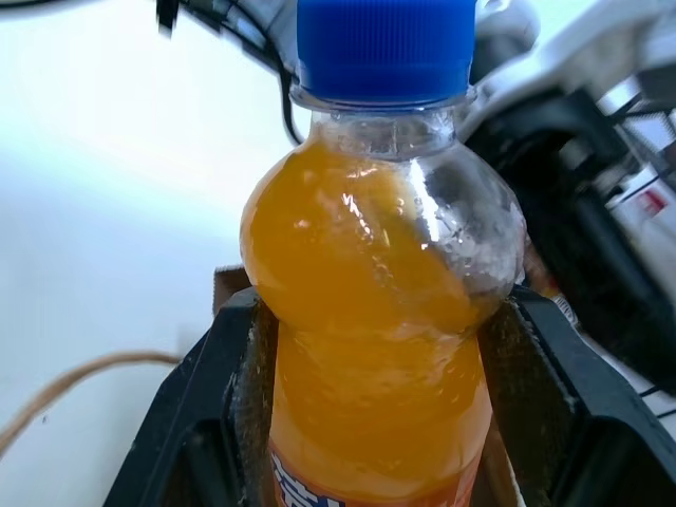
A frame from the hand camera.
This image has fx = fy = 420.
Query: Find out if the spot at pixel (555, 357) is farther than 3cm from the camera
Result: yes
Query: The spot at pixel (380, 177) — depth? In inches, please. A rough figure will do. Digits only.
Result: 3
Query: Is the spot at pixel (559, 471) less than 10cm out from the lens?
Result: yes
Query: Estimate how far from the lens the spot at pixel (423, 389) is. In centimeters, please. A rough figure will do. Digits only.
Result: 8
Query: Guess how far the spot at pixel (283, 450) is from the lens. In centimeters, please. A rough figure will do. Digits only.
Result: 10
